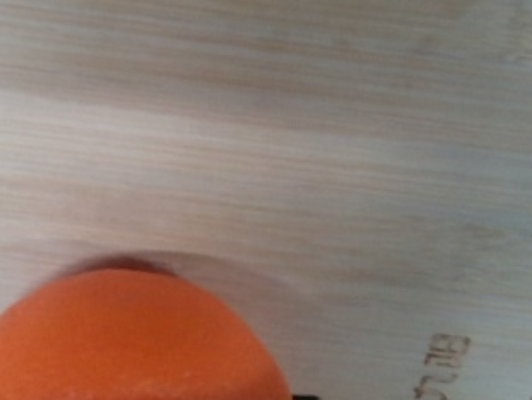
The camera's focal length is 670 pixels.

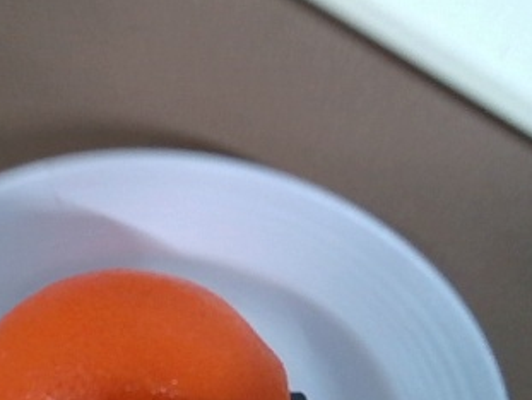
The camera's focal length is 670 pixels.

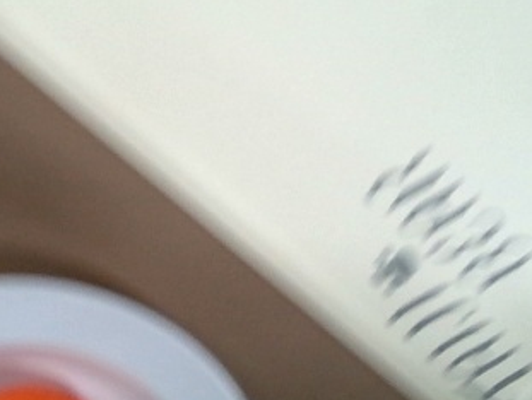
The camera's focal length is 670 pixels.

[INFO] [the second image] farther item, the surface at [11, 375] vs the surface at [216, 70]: The surface at [216, 70].
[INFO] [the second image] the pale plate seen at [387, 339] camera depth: 21 cm.
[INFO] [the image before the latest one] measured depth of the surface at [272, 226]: 19 cm.
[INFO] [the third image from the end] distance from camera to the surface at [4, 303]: 16 cm.
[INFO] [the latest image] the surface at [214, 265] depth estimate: 29 cm.
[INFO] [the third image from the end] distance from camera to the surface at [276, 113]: 15 cm.
